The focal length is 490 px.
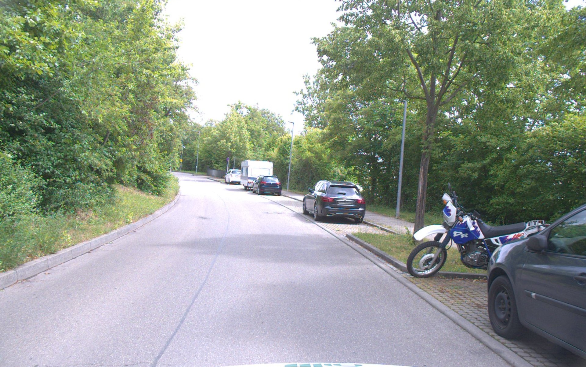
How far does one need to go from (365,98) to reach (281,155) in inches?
1429

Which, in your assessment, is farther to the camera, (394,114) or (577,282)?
(394,114)

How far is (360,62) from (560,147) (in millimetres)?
6888

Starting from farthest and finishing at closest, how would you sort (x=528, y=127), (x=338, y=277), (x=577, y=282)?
(x=528, y=127) > (x=338, y=277) > (x=577, y=282)

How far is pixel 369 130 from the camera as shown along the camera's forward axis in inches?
1015

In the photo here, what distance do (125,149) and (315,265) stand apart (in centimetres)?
672

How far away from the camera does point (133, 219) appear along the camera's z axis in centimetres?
1395

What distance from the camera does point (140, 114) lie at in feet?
47.0

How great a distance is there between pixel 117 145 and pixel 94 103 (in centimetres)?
381

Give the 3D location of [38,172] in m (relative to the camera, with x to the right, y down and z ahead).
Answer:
(-5.21, -0.15, 9.90)

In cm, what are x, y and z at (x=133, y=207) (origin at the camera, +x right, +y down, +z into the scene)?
(-553, 86, 1661)

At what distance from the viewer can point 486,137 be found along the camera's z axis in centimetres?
1693

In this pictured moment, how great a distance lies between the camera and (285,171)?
51289 mm

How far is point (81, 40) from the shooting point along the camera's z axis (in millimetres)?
8304

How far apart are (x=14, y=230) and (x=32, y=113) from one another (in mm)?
2506

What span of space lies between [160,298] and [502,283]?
4.14 meters

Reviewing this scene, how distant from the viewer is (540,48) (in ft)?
29.8

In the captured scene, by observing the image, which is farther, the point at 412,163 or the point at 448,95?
the point at 412,163

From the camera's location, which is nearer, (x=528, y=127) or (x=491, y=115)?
(x=491, y=115)

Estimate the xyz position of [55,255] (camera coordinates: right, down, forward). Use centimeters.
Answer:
(-412, 122, 837)

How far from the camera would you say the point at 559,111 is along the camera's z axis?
16071mm

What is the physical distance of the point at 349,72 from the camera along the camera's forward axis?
438 inches

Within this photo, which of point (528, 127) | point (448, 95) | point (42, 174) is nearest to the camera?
point (42, 174)
